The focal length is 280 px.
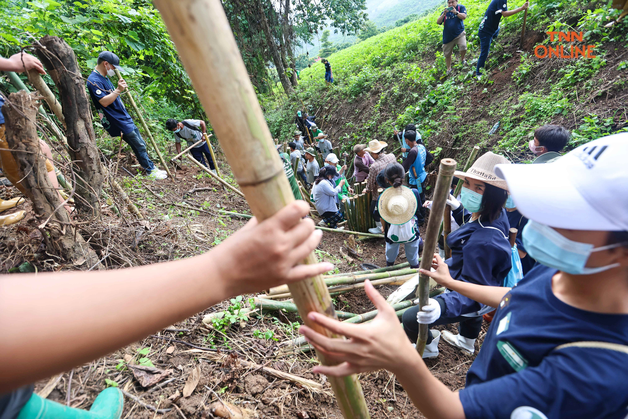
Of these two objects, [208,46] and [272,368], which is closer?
[208,46]

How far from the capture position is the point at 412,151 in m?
6.09

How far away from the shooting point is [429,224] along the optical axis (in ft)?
5.89

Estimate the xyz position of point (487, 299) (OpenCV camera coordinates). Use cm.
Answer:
(115, 59, 182)

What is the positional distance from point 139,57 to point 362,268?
7.09 metres

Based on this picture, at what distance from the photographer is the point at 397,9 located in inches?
2788

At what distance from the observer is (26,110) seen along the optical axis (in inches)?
84.7

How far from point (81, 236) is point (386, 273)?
3607mm

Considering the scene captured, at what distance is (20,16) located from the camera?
430cm

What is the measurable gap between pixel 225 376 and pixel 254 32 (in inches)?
666

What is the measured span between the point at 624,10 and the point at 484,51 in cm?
425

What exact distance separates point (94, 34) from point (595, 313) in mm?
7663

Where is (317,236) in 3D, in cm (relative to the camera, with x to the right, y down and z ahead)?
(1, 9, 87)

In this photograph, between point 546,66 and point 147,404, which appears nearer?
point 147,404

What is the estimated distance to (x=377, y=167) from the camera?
6.22 m

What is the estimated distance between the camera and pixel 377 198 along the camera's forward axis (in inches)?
236

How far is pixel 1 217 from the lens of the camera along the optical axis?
9.71 ft

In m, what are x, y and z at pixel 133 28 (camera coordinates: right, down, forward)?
(-4.27, -4.27, 6.54)

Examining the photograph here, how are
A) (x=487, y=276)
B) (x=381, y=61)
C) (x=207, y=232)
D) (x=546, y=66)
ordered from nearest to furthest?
(x=487, y=276) < (x=207, y=232) < (x=546, y=66) < (x=381, y=61)

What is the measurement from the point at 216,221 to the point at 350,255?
279 cm

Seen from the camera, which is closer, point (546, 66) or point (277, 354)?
point (277, 354)

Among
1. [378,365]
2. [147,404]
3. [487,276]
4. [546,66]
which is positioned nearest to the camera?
[378,365]

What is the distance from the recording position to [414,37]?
12398 millimetres
